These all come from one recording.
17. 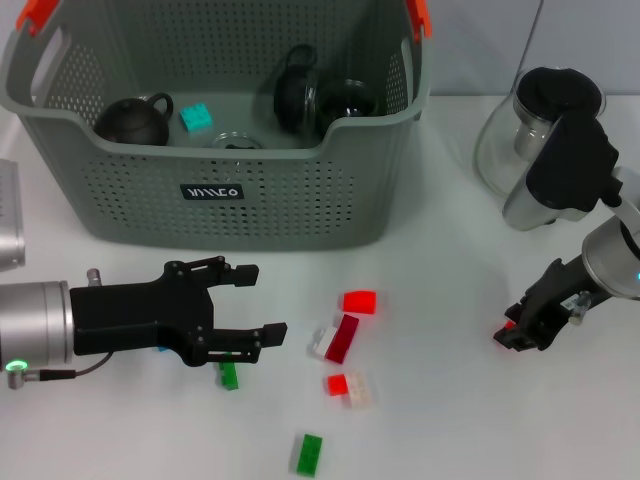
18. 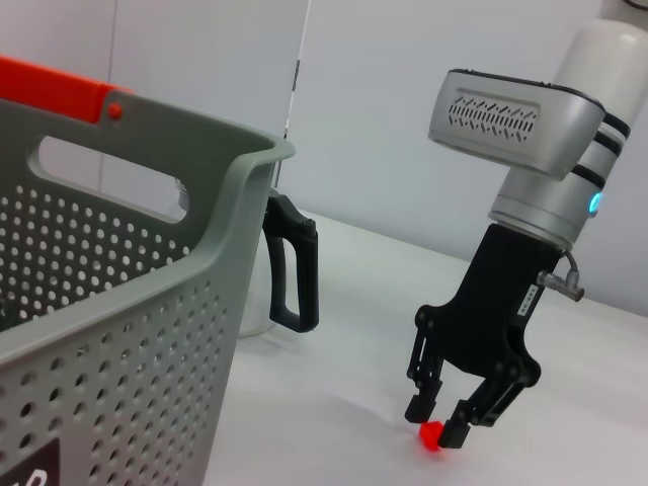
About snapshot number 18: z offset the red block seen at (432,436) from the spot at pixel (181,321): 7.3 inches
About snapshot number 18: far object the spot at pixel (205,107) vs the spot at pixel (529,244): the spot at pixel (205,107)
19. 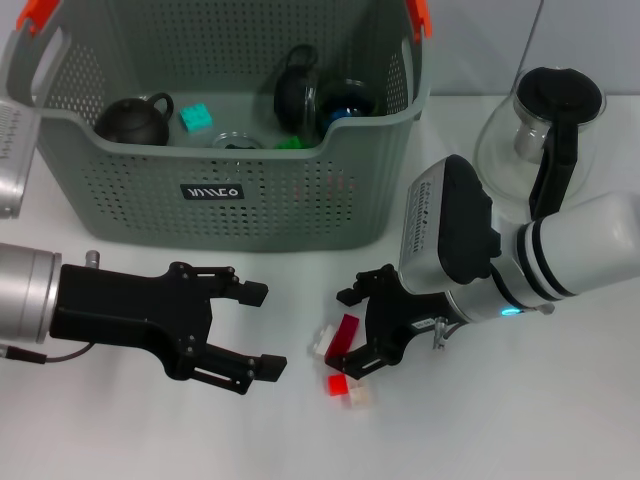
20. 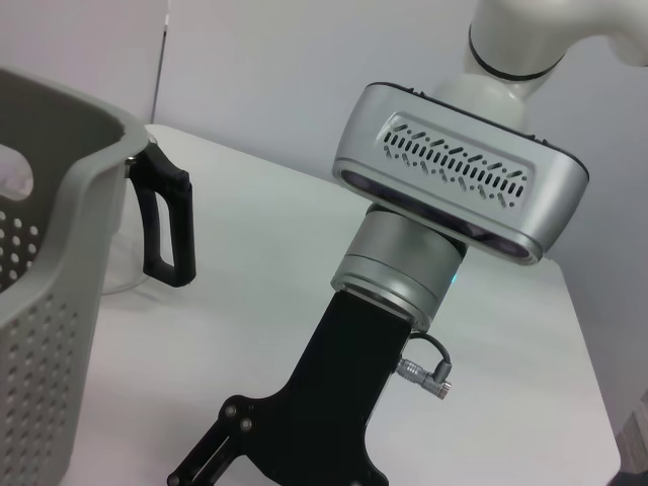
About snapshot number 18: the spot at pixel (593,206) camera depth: 14.2 inches
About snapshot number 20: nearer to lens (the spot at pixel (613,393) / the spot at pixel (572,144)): the spot at pixel (572,144)
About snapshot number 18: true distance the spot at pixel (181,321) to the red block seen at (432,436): 9.8 inches
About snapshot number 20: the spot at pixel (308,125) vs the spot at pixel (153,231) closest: the spot at pixel (153,231)
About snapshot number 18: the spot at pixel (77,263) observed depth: 14.8 inches
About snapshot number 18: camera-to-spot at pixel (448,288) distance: 28.5 inches
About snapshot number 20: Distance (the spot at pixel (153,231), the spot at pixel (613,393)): 29.0 inches
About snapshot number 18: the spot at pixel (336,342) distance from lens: 21.2 inches
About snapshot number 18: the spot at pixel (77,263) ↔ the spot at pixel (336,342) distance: 9.5 inches
